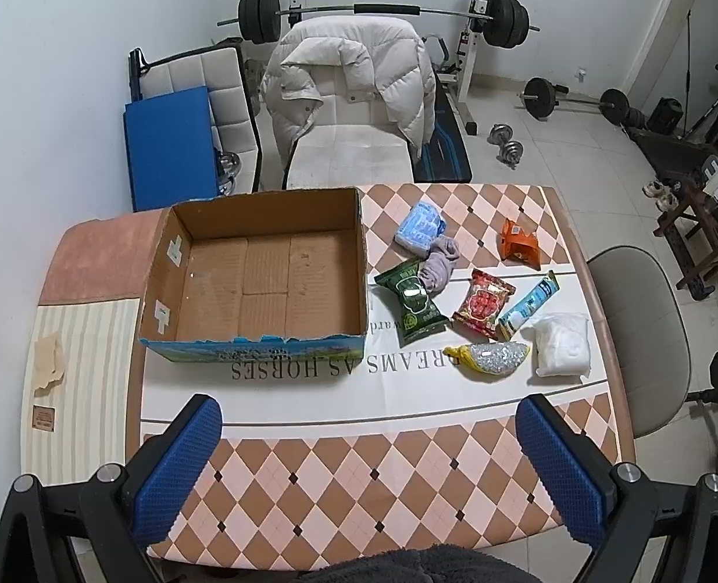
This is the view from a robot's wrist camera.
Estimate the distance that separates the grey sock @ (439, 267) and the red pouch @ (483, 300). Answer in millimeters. About 94 millimeters, straight-line.
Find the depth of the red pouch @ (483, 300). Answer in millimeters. Somewhere near 571 millimeters.
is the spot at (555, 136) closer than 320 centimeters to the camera yes
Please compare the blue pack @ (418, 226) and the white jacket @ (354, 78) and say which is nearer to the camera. The blue pack is nearer the lens.
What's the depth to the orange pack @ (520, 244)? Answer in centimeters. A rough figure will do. 62 centimeters, roughly.
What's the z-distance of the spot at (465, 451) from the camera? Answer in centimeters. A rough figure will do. The camera is 49 centimeters from the spot at (465, 451).
